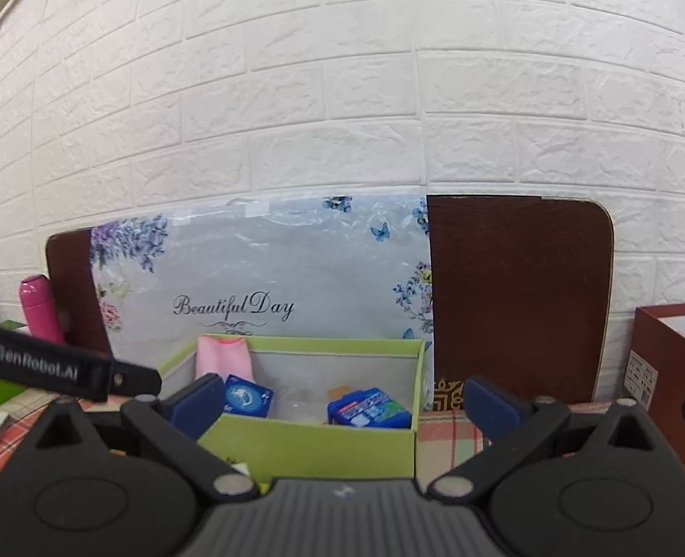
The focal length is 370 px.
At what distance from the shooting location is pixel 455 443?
0.345 metres

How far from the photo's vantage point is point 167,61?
41.7 cm

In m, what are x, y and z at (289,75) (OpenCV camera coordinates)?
(-0.063, -0.238, 0.393)

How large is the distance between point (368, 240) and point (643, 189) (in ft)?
1.133

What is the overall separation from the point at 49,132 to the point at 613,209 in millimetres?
883

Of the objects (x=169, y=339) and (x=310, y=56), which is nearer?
(x=310, y=56)

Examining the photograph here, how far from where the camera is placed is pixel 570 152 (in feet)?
1.138

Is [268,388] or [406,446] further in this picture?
[268,388]

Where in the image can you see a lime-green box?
[322, 443]

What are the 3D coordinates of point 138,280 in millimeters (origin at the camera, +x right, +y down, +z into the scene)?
(-285, 2, 471)

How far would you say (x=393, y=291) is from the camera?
1.313 feet

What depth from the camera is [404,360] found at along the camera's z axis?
0.404m

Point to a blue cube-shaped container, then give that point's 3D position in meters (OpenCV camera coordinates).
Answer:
(370,408), at (0.023, 0.108, 0.299)

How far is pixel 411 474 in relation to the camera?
0.857ft

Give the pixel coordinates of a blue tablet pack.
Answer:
(247, 396)

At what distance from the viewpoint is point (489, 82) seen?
350mm

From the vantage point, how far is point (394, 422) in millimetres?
282

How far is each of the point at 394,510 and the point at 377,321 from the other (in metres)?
0.362

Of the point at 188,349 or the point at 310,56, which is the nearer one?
the point at 310,56

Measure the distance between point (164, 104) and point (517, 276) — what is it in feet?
1.624
